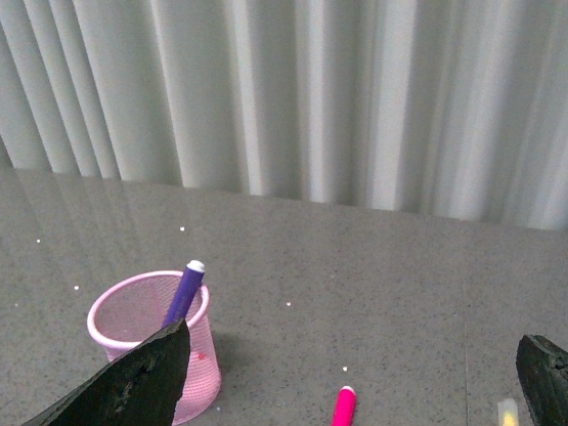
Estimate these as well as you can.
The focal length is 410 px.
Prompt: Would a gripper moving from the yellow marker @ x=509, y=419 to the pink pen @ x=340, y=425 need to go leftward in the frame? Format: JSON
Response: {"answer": "yes"}

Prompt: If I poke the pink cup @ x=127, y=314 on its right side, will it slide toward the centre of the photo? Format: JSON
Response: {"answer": "no"}

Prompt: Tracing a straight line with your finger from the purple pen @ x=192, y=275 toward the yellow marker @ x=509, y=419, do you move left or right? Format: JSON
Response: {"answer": "right"}

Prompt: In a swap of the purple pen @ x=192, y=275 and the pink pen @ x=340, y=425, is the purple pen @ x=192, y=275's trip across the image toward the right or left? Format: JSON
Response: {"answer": "right"}

